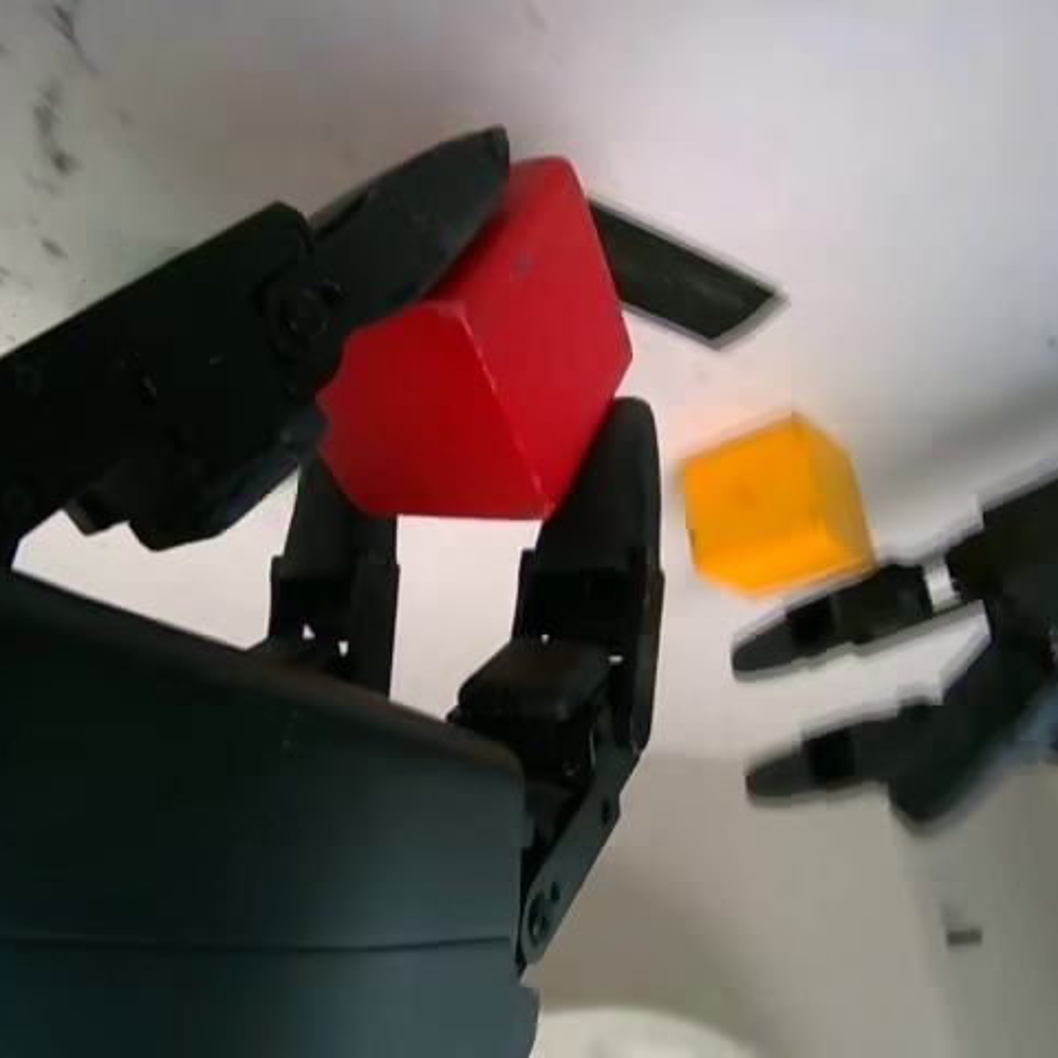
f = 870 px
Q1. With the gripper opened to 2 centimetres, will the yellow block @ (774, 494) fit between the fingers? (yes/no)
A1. No.

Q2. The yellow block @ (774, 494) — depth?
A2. 0.296 metres.

